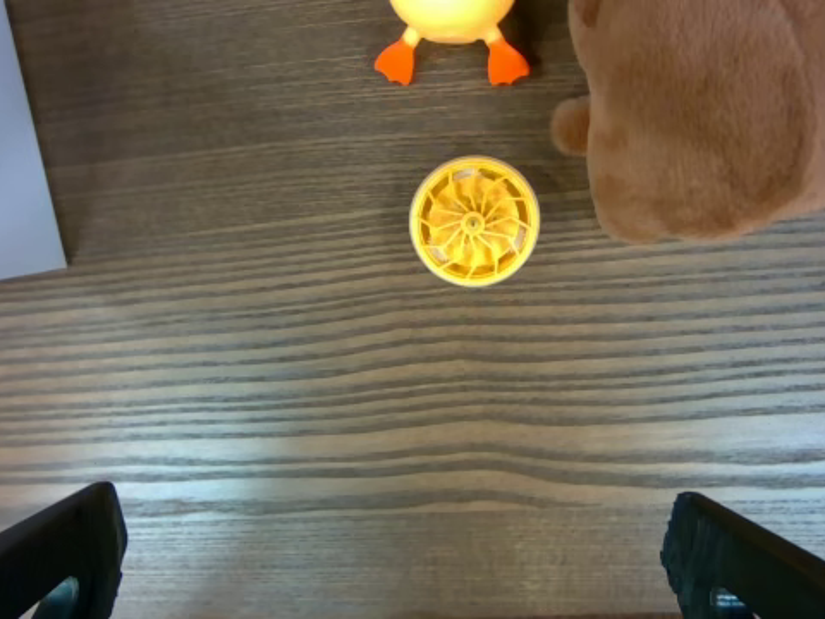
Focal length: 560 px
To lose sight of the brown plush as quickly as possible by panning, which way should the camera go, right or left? left
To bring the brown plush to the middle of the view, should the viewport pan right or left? right
